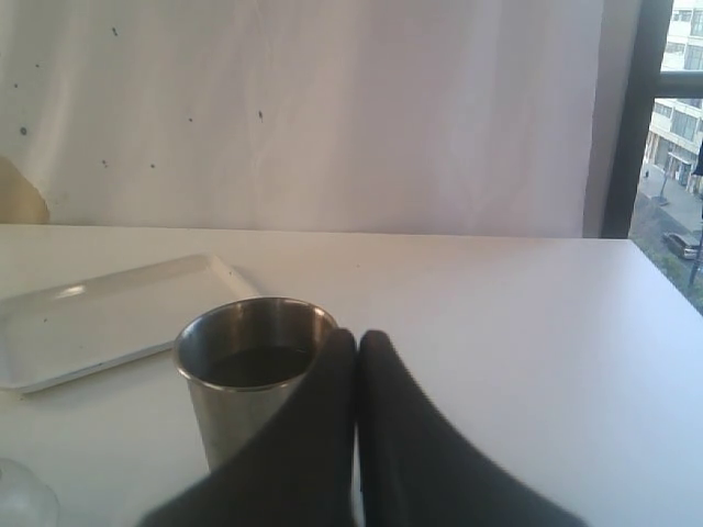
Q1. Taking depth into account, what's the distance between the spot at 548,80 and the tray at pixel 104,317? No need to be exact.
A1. 0.57 meters or so.

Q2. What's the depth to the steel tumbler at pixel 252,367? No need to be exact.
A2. It's 0.31 meters away.

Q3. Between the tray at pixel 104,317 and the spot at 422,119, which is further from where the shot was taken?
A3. It would be the spot at 422,119.

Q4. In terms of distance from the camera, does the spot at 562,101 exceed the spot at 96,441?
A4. Yes.

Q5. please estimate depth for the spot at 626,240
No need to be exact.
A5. About 0.71 meters.

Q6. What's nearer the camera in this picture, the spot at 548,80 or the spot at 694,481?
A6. It looks like the spot at 694,481 is nearer.

